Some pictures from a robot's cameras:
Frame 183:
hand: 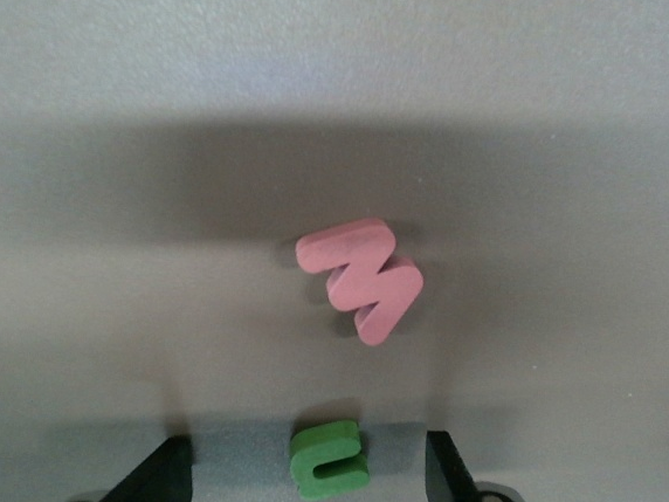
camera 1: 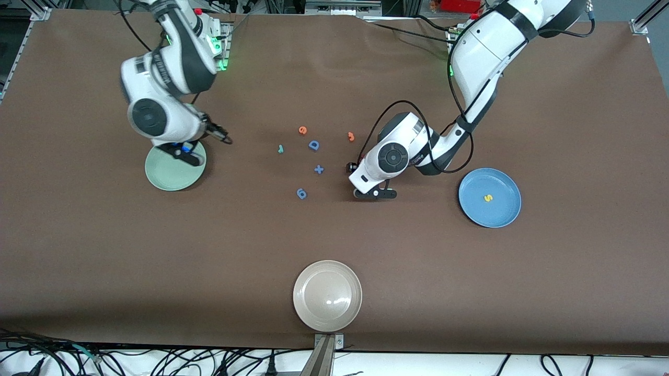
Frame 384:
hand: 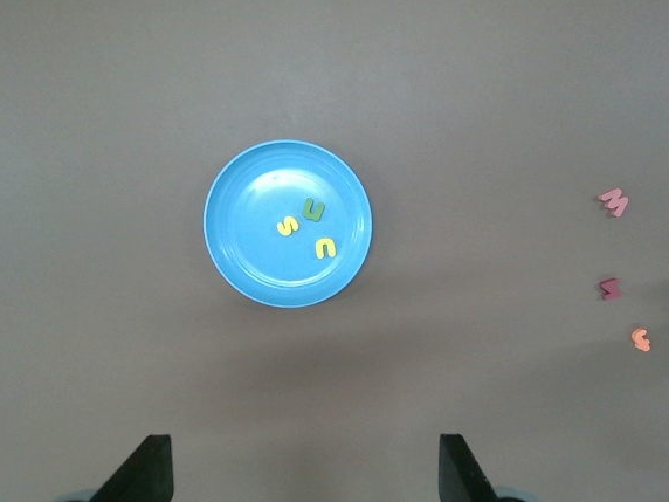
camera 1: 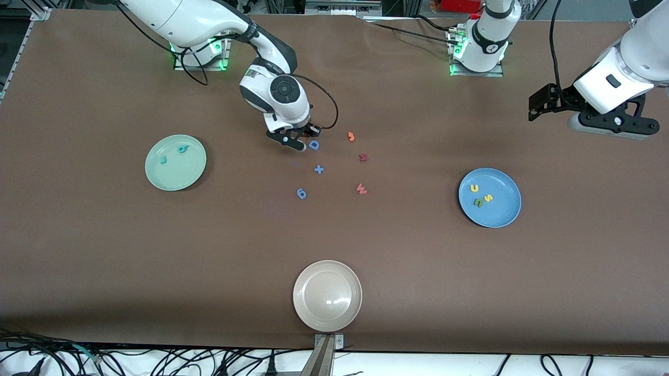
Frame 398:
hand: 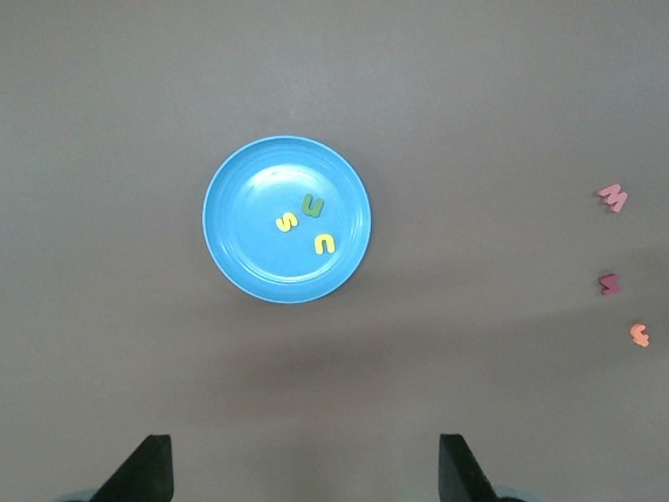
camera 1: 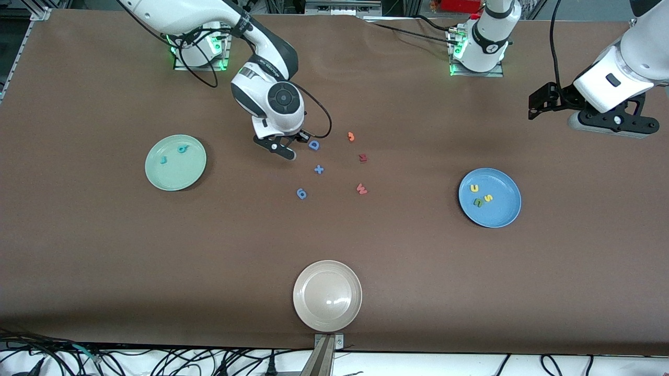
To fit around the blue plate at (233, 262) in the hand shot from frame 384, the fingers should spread 197 millimetres.
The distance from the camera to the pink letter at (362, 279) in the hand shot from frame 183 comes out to 120 millimetres.
